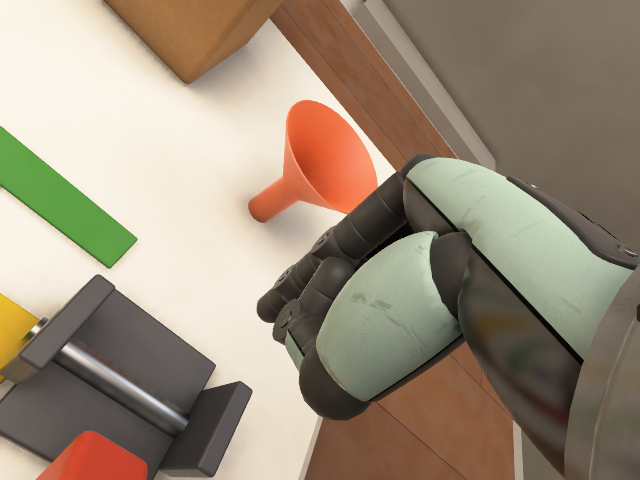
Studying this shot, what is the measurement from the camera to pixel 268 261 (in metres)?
0.358

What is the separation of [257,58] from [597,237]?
0.463 meters

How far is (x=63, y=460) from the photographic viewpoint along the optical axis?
0.153 meters

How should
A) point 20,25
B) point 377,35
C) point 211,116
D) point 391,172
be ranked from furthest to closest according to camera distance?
point 377,35, point 391,172, point 211,116, point 20,25

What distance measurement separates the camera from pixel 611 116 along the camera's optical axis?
5.271 ft

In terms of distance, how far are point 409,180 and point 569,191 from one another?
209.4 centimetres

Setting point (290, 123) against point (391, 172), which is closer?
point (290, 123)

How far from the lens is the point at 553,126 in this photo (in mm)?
1697

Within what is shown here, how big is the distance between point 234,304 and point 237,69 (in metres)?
0.259

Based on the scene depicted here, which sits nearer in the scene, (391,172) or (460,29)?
(391,172)

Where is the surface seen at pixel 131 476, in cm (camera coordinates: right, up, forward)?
(-7.5, -9.5, 16.1)

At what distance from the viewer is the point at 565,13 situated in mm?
1438

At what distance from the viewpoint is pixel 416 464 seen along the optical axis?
16.94 inches

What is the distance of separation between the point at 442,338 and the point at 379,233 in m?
0.053

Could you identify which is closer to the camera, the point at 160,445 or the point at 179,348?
the point at 160,445

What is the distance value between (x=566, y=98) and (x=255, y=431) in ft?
5.977

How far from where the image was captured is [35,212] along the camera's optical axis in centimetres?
24.1

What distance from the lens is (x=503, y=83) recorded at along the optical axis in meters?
1.647

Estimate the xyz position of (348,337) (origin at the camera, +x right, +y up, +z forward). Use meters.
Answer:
(0.006, -0.020, 0.083)

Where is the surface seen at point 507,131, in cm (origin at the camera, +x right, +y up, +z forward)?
(82.3, 47.6, 176.8)

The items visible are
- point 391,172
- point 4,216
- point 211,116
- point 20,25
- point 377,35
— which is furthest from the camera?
point 377,35

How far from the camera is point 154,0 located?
0.321 meters

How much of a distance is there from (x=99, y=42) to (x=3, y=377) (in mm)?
255
